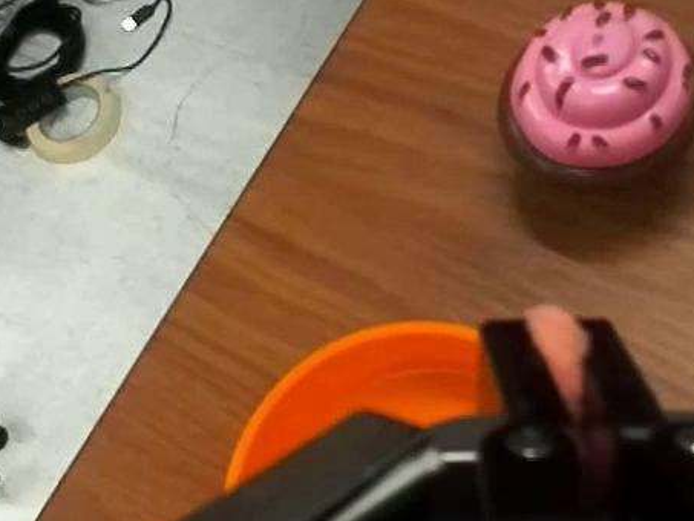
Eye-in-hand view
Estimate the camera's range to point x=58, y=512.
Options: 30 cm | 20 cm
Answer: 30 cm
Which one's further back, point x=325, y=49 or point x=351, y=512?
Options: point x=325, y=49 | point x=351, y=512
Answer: point x=325, y=49
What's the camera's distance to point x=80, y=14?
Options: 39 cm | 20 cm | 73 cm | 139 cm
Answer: 139 cm
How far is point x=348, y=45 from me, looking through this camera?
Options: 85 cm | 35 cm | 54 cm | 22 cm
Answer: 35 cm
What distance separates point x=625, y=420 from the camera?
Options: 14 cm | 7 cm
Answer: 14 cm
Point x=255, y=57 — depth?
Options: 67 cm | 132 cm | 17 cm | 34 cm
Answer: 132 cm
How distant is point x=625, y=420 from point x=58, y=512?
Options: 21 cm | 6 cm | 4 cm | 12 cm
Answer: 21 cm
